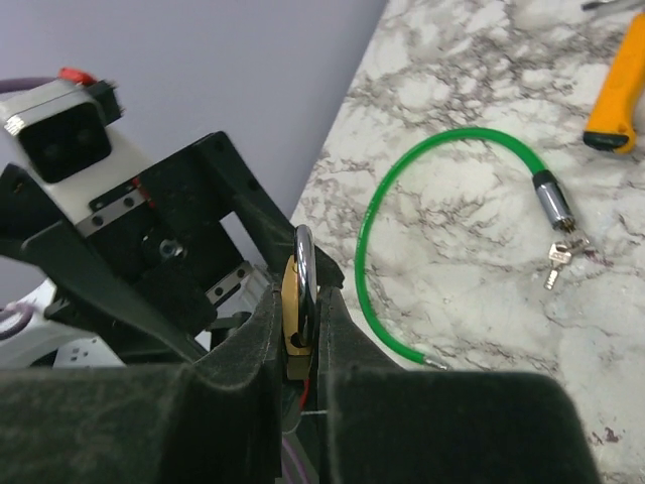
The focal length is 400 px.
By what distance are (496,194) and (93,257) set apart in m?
0.367

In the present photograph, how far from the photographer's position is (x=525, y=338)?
13.43 inches

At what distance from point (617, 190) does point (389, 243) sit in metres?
0.255

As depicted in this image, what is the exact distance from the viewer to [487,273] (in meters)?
0.390

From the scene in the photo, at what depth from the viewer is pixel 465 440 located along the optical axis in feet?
0.097

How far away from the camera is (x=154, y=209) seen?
231 millimetres

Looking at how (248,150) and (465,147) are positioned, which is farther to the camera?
(248,150)

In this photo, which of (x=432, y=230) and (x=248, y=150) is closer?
(x=432, y=230)

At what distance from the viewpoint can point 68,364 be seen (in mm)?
478

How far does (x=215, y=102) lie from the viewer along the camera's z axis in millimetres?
683

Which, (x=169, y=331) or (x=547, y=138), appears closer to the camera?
(x=169, y=331)

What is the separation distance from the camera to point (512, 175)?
399 mm

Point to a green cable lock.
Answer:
(376,203)

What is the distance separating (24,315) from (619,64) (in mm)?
569

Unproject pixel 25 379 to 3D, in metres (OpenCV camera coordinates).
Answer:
(-0.026, 0.012, 0.033)

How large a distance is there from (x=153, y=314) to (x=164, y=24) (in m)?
0.594

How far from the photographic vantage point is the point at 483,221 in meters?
0.412

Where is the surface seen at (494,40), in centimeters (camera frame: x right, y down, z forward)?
(20.5, -24.8, 47.5)
